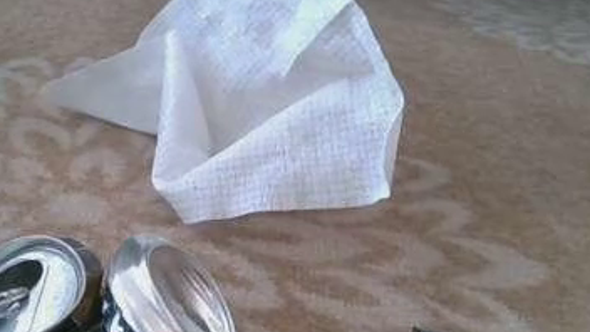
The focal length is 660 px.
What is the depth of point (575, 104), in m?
0.546
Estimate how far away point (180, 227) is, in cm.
31.6
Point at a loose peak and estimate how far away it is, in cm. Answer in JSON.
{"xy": [260, 77], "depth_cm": 34.7}
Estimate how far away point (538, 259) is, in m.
0.329
